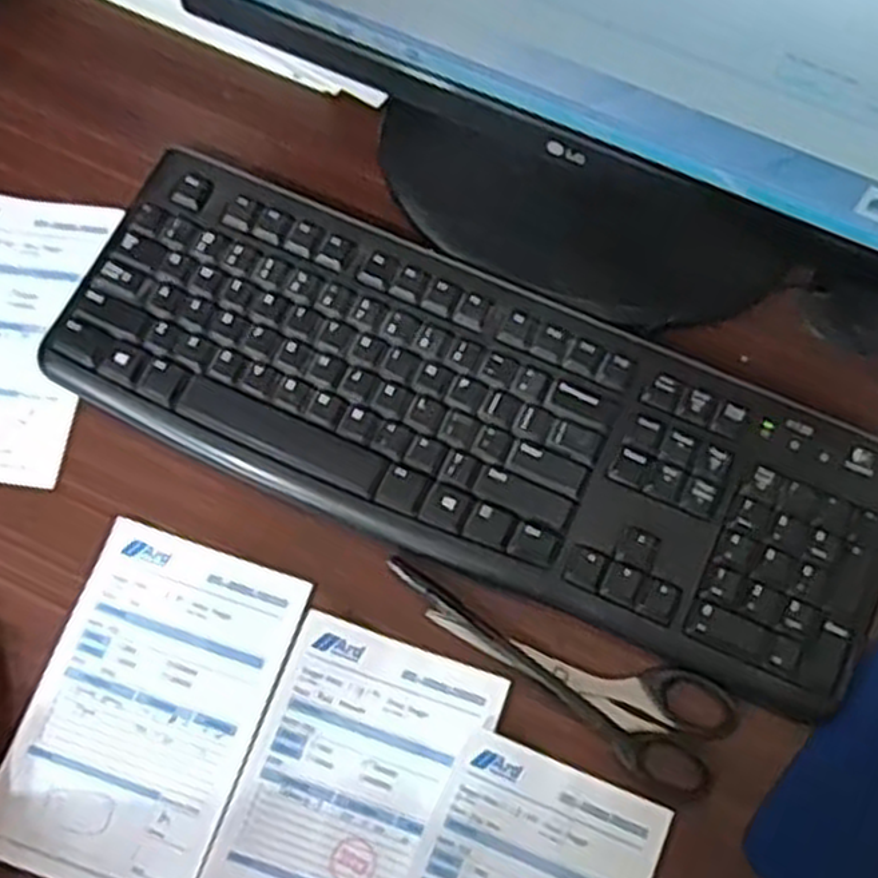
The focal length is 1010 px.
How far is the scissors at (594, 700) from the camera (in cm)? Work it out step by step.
Opposite edges: (388, 562), (732, 733)
Physical span across the line of sight ≈ 18.7 cm
Apparent span = √((732 − 388)² + (733 − 562)²) = 384 px
Distance from the camera = focal length × physical span / apparent span = 1010 × 18.7 / 384 = 49.2 cm
